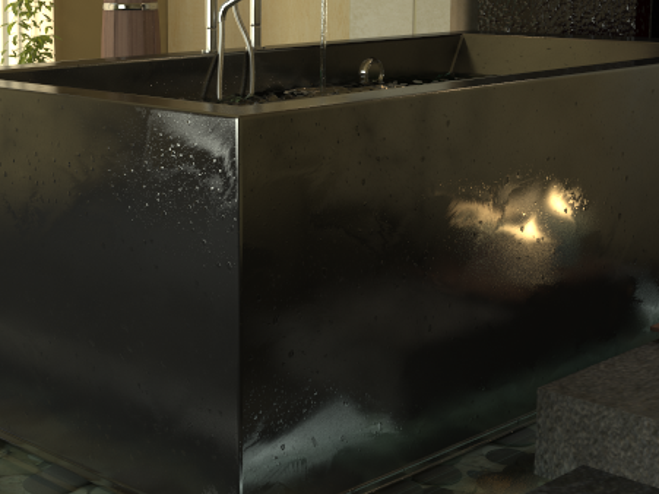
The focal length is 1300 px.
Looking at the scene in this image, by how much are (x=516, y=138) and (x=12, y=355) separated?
3.56ft

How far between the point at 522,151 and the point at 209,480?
93 centimetres

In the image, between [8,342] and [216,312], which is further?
[8,342]

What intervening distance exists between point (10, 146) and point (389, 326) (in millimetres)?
791

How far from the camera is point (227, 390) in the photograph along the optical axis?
7.00 ft

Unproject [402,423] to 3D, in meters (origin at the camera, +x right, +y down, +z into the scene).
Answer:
(0.13, 0.32, 2.47)

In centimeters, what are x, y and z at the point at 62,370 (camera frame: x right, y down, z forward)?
(-51, 24, 243)

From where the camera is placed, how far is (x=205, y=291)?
213 cm

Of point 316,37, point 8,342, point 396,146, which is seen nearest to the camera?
point 396,146

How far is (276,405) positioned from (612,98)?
1.13 meters

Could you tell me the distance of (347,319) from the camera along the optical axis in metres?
2.29

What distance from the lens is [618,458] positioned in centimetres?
241

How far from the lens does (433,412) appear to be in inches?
99.8

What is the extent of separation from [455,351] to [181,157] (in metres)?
0.74

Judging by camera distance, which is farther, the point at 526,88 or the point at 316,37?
the point at 316,37

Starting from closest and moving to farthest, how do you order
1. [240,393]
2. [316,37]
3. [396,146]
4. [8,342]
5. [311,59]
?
[240,393], [396,146], [8,342], [311,59], [316,37]

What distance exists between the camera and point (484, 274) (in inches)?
102

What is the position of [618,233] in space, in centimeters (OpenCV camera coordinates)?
(63, -3, 297)

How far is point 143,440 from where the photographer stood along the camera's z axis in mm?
2299

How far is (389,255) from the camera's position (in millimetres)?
2357

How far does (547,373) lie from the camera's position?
2.83 metres

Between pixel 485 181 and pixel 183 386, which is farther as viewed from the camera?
pixel 485 181

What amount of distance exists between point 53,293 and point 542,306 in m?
1.02
